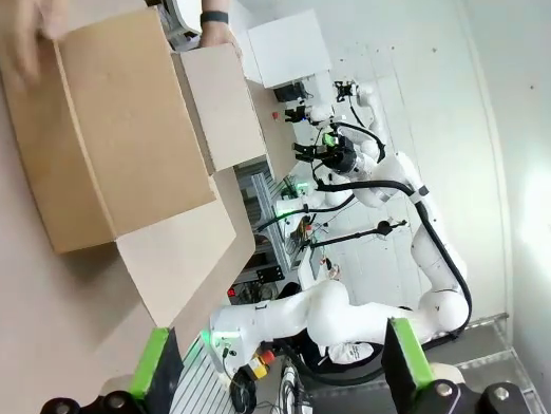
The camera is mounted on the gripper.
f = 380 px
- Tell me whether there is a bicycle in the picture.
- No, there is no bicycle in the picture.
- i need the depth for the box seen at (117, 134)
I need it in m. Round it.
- 0.4 m
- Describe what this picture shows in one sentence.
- A sideways view from a gripper shows a person's hands at an open cardboard box, with white robot arms and black cables beside it in a white-walled workspace.
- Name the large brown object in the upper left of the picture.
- It is an open cardboard box.
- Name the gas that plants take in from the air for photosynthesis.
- Plants take in carbon dioxide for photosynthesis.
